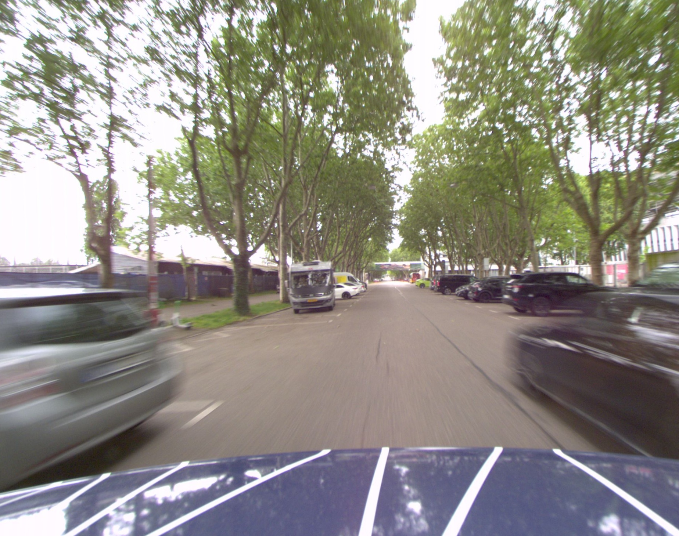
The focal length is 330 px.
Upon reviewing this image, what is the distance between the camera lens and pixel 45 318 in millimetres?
2923

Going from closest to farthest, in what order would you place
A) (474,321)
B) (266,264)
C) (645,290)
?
(645,290)
(474,321)
(266,264)

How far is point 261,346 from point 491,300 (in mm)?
15104

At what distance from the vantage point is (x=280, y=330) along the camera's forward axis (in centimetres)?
1247

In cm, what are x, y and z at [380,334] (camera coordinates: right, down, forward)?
(132, 202, 995)

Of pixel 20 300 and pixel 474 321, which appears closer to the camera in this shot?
pixel 474 321

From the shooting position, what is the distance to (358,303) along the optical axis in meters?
22.6

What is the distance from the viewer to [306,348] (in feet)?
28.3

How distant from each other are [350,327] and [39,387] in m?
9.64

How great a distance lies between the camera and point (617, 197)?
23.8 m

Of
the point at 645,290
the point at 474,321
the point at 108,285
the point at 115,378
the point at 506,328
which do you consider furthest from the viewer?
the point at 108,285

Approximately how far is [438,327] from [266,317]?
1056cm

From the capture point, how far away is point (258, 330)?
43.2ft

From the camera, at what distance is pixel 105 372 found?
309cm

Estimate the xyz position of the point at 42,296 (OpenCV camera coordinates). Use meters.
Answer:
(-13.12, 1.33, 17.15)

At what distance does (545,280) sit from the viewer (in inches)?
481

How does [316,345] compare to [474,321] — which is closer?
[316,345]

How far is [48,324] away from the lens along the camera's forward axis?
2969 millimetres

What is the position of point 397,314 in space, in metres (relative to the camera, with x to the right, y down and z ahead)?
(2.74, 2.15, 14.97)

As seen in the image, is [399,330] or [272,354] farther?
[399,330]

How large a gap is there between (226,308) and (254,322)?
6702 mm

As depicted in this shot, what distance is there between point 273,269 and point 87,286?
3911 cm

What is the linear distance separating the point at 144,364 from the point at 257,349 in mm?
5718
